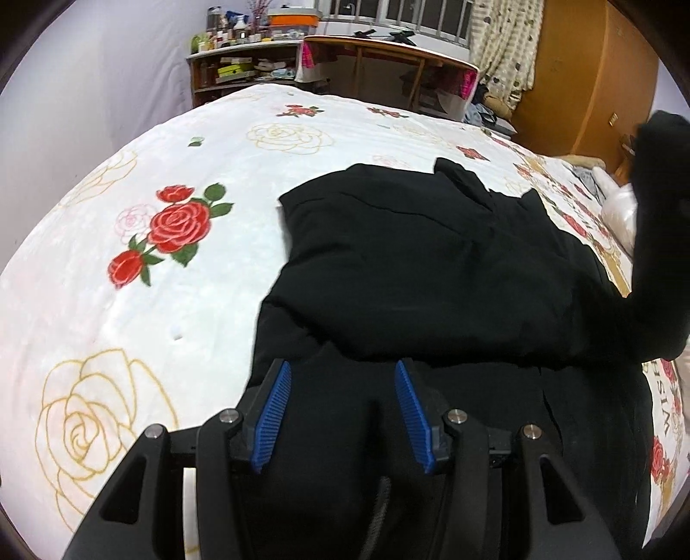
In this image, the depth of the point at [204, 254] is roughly 24.1 centimeters.
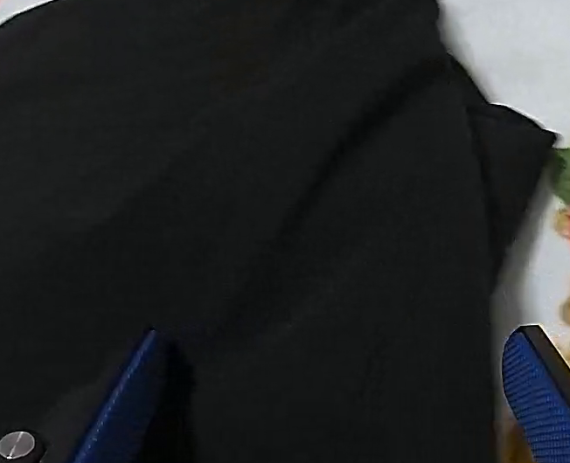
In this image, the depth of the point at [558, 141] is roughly 19.1 centimeters.
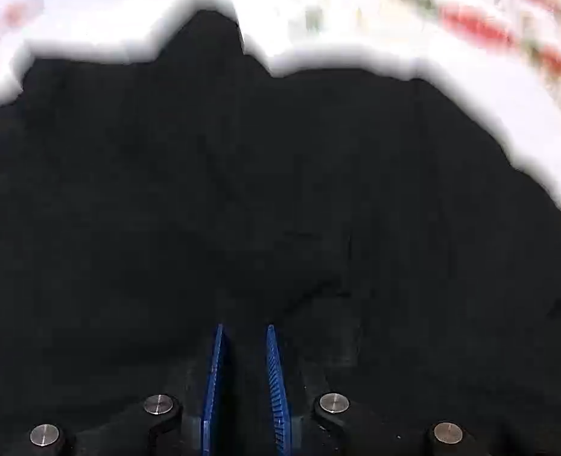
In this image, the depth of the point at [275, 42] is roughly 31.3 centimeters.
